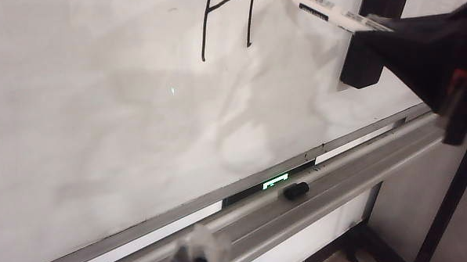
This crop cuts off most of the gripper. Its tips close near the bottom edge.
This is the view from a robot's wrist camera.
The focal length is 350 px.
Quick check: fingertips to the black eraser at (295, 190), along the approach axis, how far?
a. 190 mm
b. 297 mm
b. 297 mm
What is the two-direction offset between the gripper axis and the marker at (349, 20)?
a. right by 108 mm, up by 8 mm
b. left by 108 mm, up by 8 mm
a. right by 108 mm, up by 8 mm
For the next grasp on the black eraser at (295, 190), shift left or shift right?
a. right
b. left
a. right
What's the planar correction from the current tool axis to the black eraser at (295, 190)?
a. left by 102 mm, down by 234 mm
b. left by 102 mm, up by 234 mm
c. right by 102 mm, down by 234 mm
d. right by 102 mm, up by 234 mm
c. right by 102 mm, down by 234 mm
